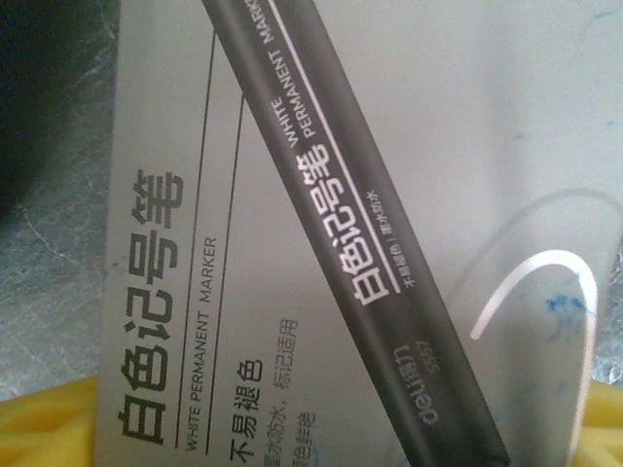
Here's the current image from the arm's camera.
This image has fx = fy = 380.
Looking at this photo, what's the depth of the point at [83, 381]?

3.1 inches

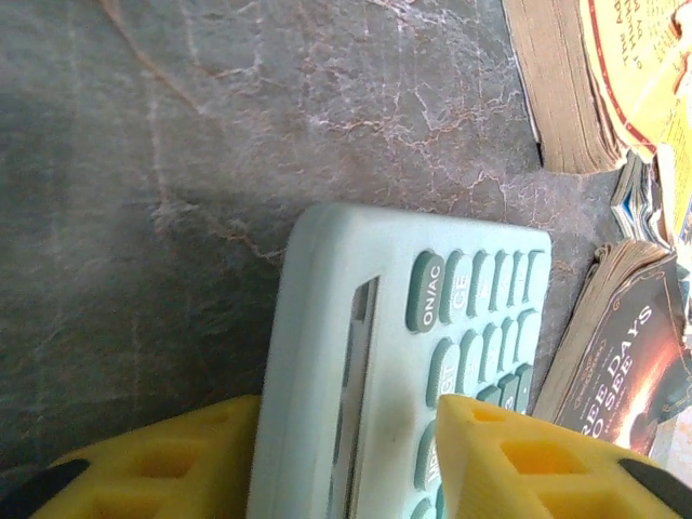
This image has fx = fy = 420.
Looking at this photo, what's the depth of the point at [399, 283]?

3.1 inches

